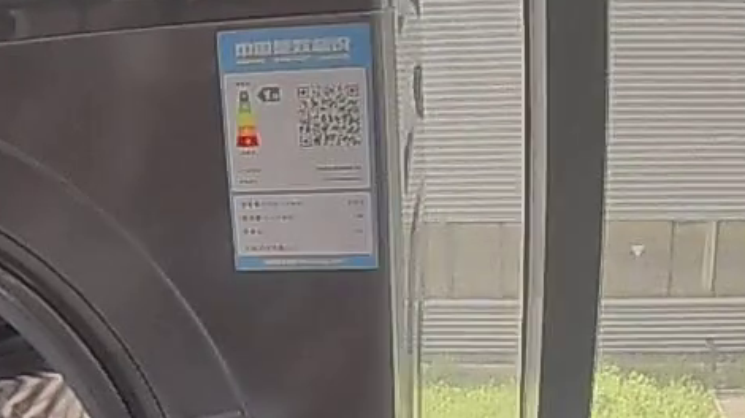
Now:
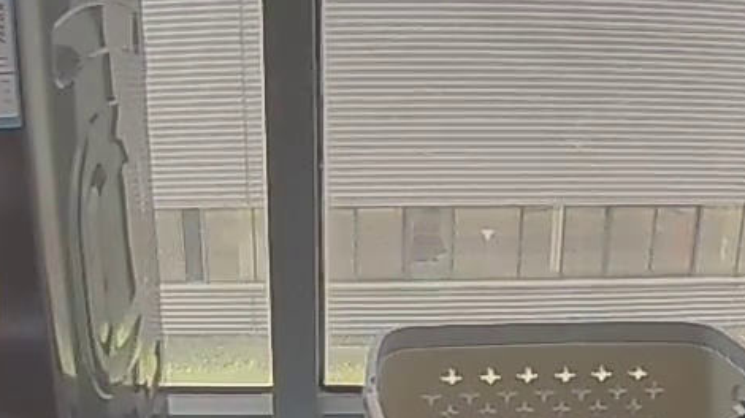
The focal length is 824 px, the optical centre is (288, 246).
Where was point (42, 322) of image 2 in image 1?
out of view
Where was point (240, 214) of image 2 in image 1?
[494, 287]
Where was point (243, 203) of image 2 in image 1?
[499, 275]
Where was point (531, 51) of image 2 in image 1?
out of view
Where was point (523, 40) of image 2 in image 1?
out of view
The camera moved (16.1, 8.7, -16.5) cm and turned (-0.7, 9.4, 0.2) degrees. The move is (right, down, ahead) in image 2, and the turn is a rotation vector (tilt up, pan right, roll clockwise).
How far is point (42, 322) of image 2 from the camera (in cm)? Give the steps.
In image 1: out of view, so can't triangulate
Depth ≈ 59.1 cm
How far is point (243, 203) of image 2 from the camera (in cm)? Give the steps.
In image 1: (499, 275)
Lens distortion: small
With the camera's turn undone = (499, 275) rotated by (0.7, -9.4, -0.2) degrees = (360, 264)
Parallax in x = 360 - 243 = 117 px
Pixels from centre = 360 - 288 = 72 px
Depth = (focal length * move right - pixels from centre * move ahead) / parallax = (824 * 16.1 - 72 * (-16.5)) / 117 = (13266.4 - (-1188)) / 117 = 14454.4 / 117 = 123.5 cm
